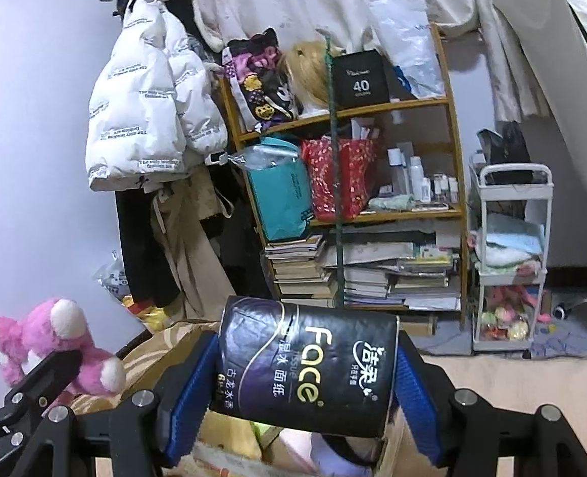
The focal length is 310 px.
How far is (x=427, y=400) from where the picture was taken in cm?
6.8

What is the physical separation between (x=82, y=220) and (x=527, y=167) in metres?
1.467

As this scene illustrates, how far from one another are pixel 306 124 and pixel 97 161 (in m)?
0.612

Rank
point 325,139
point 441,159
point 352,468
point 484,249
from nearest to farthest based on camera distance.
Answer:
1. point 352,468
2. point 484,249
3. point 325,139
4. point 441,159

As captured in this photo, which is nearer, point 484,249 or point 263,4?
point 484,249

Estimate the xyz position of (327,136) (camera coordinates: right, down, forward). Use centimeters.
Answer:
(10.2, -31.0, 91.0)

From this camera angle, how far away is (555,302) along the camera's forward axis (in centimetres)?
83.7

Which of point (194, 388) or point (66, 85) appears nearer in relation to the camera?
point (194, 388)

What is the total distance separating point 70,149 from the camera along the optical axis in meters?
0.999

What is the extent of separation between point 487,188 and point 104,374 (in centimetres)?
75.1

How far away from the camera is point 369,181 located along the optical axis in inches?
37.85

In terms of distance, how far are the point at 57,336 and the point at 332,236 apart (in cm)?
97.9

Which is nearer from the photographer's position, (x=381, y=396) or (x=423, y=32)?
(x=381, y=396)

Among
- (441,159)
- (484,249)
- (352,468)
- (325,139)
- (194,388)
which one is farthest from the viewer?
(441,159)

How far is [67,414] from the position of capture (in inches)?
2.27

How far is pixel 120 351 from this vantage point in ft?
3.805

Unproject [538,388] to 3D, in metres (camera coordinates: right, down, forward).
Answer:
(0.286, 0.171, 0.247)

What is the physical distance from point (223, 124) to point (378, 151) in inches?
20.21

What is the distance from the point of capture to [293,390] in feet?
0.309

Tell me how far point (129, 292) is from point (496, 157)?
1.278m

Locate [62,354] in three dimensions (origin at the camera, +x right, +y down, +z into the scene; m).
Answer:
(-0.117, 0.056, 0.117)

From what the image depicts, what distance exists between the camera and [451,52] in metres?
0.850

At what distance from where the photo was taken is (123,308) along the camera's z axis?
3.891ft
